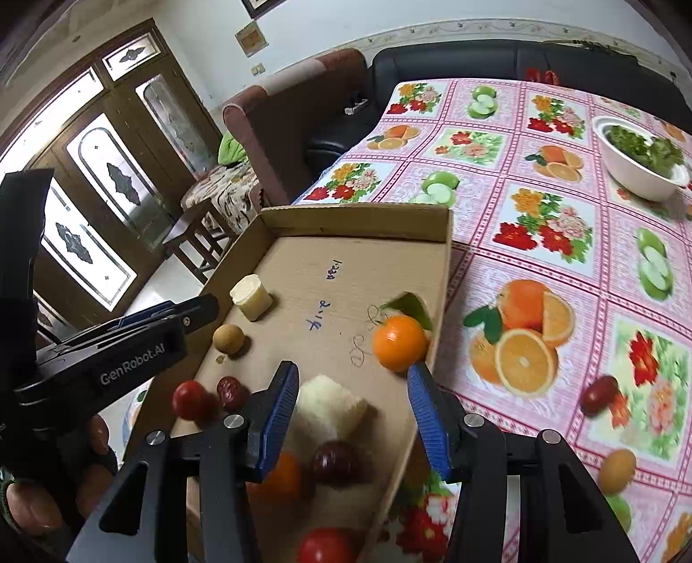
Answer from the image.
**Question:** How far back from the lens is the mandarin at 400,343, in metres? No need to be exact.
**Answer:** About 0.15 m

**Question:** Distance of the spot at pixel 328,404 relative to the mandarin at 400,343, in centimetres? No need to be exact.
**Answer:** About 5 cm

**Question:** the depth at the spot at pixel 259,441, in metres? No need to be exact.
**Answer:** About 0.07 m

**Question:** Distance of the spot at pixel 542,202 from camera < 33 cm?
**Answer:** Yes

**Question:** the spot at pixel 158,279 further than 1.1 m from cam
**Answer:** Yes

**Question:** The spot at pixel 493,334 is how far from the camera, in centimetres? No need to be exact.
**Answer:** About 17 cm

